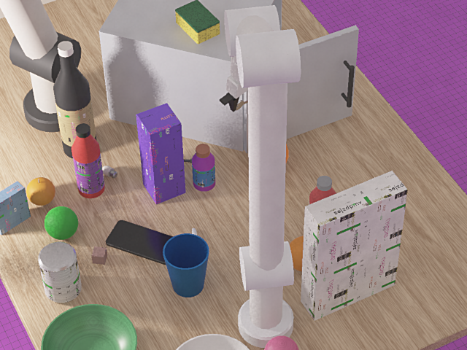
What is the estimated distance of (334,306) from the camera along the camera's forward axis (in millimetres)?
2479

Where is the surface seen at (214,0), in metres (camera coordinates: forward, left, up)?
(2.730, 0.040, 0.378)

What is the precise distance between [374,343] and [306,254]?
229 mm

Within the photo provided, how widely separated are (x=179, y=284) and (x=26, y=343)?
1102mm

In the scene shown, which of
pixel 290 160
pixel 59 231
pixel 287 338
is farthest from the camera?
pixel 290 160

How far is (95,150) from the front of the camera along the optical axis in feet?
8.570

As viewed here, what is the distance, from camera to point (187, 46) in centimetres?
263.3

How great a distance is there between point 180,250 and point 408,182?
540mm

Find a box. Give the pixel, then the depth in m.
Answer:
[352,244], 2.356 m

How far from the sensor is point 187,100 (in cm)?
272.9

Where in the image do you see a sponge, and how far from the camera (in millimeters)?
[197, 21], 2628 millimeters

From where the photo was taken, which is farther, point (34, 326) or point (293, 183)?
point (293, 183)

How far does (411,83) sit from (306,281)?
1812 millimetres

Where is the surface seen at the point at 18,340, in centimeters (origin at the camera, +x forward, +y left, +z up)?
(346.3, 58.9, -45.3)

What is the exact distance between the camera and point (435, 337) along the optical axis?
2450 millimetres

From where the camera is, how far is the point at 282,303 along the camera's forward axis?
8.090ft

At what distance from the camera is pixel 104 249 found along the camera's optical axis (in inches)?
101.39

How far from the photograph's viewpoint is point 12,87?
2.935m

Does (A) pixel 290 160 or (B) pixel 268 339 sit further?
(A) pixel 290 160
